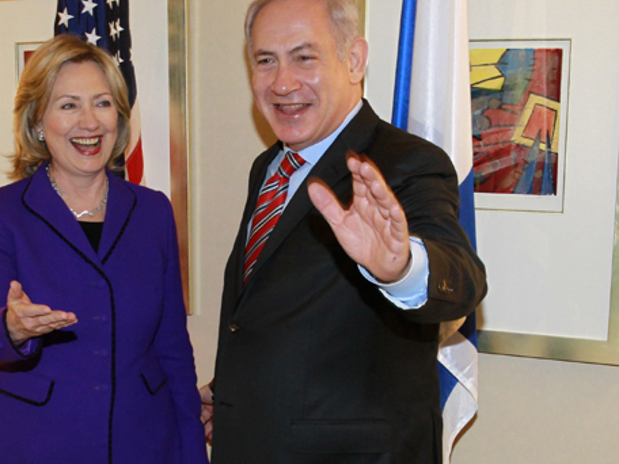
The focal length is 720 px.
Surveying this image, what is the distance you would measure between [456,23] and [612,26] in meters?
0.45

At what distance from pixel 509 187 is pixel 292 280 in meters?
0.97

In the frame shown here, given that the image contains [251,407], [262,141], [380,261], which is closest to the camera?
[380,261]

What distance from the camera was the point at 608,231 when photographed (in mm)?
2098

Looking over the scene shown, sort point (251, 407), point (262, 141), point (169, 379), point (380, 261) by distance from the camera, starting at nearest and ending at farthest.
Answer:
point (380, 261) < point (251, 407) < point (169, 379) < point (262, 141)

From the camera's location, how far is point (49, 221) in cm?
184

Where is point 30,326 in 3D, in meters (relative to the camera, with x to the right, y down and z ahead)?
(-0.56, 0.19, 1.44)

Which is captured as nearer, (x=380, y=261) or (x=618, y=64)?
(x=380, y=261)

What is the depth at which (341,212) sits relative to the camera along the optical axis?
1141 millimetres

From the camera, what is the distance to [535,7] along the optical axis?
6.94ft

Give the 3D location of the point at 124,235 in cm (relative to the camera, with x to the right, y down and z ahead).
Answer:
(-49, 1, 191)

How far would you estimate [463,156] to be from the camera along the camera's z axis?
2.03m

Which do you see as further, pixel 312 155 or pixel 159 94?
pixel 159 94

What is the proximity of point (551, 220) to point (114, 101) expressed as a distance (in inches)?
51.8

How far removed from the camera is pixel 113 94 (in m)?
1.99

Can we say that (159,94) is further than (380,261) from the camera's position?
Yes

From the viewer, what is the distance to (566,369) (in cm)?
222

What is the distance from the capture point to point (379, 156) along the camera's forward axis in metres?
1.53

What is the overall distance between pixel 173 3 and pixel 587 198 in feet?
4.97

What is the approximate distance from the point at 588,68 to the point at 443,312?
1221mm

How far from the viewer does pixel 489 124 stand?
7.19 ft

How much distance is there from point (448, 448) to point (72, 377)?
1.08m

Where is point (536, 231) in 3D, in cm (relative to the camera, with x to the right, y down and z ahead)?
(69, 0, 217)
